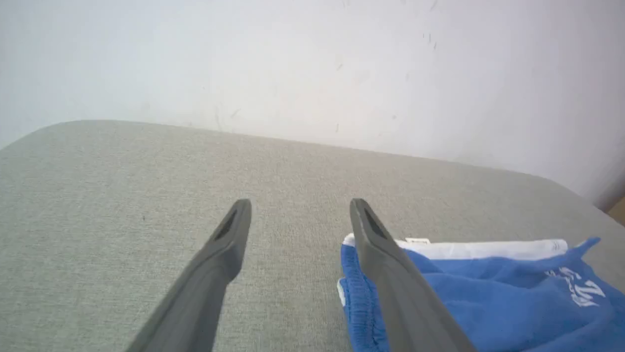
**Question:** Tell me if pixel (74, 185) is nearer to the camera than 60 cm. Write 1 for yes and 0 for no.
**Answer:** 1

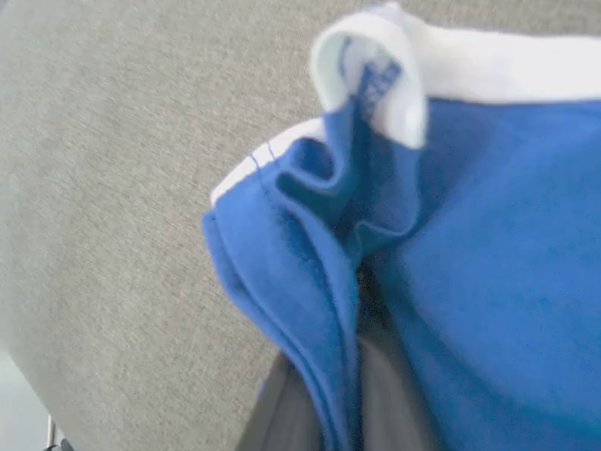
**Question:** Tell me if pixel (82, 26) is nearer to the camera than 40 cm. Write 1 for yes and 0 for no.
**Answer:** 1

